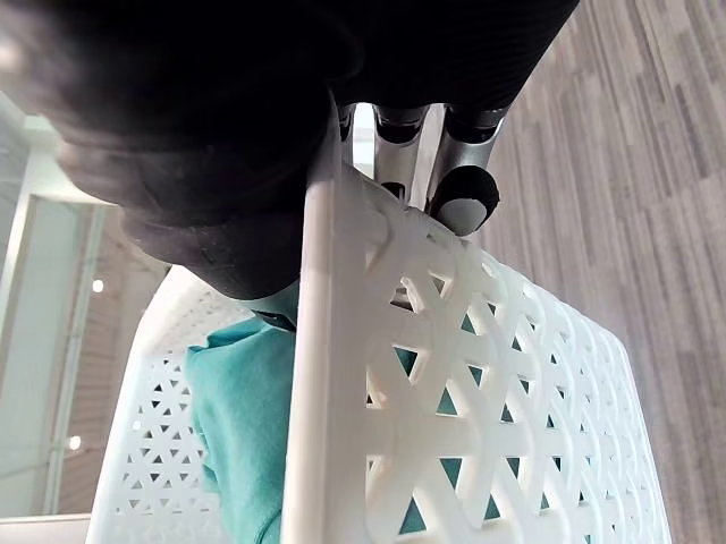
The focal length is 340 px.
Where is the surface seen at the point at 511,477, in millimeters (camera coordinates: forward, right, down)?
(78, 35, 44)

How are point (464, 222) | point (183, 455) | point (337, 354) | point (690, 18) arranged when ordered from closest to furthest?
point (337, 354), point (464, 222), point (183, 455), point (690, 18)

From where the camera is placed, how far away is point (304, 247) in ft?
0.20

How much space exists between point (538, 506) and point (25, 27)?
0.12 metres

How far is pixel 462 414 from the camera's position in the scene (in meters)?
0.07

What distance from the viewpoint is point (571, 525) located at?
8.6 cm

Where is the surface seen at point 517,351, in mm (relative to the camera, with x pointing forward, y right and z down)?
(97, 46, 19)

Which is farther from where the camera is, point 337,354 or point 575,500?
point 575,500

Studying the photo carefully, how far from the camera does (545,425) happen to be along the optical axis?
0.09 m

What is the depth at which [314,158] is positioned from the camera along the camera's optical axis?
6.1 cm

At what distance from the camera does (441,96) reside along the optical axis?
3.08 inches

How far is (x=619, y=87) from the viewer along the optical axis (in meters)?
0.84

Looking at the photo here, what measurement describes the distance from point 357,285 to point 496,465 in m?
0.05

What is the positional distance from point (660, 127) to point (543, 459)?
38.52 inches

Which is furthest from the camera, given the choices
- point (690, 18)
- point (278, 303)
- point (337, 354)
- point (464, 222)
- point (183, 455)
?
point (690, 18)

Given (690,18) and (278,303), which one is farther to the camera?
(690,18)

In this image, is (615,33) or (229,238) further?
(615,33)

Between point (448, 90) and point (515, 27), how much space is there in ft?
0.05

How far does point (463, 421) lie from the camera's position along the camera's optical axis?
0.07 meters

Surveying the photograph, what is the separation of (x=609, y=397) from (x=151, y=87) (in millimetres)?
159

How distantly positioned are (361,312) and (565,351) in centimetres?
8.9

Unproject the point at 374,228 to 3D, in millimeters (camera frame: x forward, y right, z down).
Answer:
(71, 4, -12)

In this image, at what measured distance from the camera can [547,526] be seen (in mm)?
80
